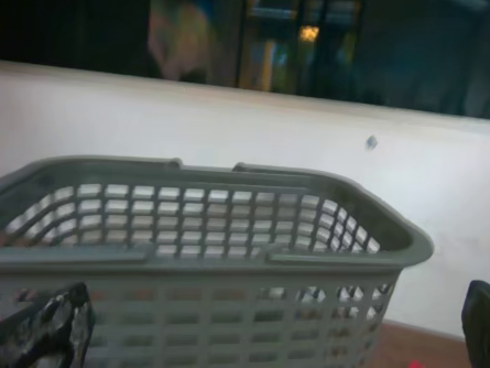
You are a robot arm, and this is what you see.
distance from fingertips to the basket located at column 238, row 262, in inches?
7.4in.

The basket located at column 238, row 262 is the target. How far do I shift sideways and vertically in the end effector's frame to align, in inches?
Left by 1.3in, down by 4.3in.

